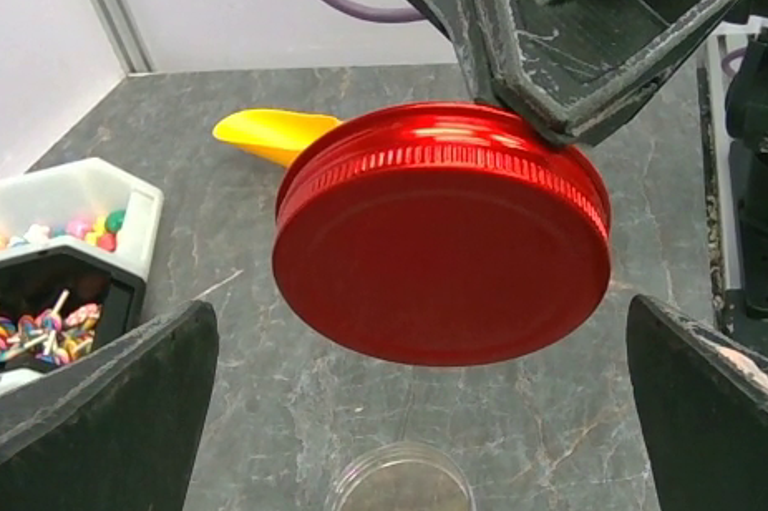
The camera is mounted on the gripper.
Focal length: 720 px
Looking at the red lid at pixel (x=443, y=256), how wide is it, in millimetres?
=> 56 mm.
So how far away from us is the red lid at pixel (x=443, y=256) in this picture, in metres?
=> 0.124 m.
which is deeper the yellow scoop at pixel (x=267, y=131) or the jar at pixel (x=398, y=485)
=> The yellow scoop.
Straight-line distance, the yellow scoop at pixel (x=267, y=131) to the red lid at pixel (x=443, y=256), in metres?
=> 0.571 m.
